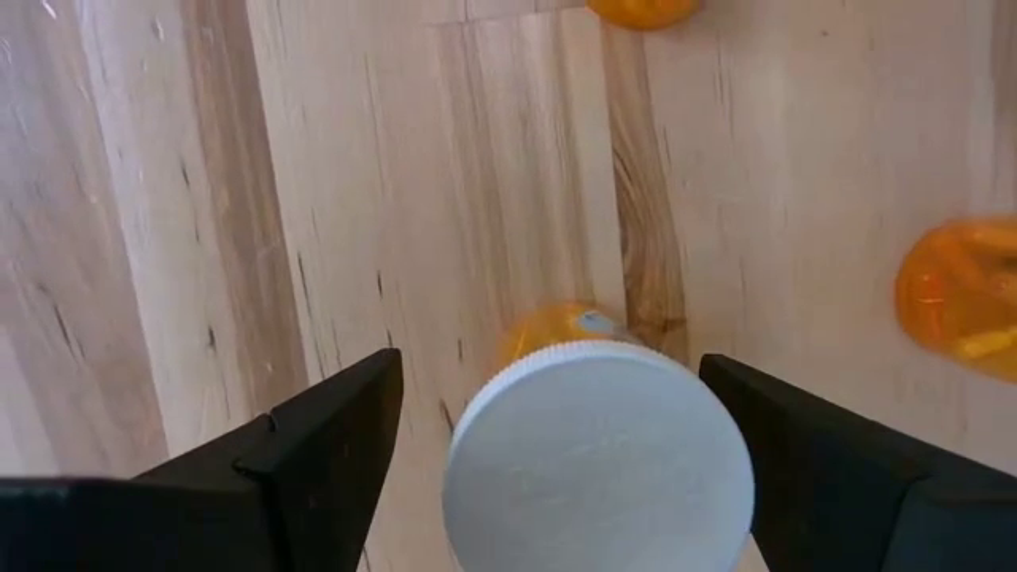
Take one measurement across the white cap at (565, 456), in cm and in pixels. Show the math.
True size ≈ 4.2 cm
Endpoints: (450, 456), (747, 456)
Size in the image = 747 − 450 = 297 px
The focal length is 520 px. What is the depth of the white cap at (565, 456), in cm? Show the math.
Distance = focal length × true size / size in the image = 520 × 4.2 / 297 = 7.4 cm
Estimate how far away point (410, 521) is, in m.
0.14
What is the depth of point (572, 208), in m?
0.13
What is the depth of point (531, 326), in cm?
13.5
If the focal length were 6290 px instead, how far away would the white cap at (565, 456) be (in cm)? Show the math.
Distance = focal length × true size / size in the image = 6290 × 4.2 / 297 = 88.9 cm
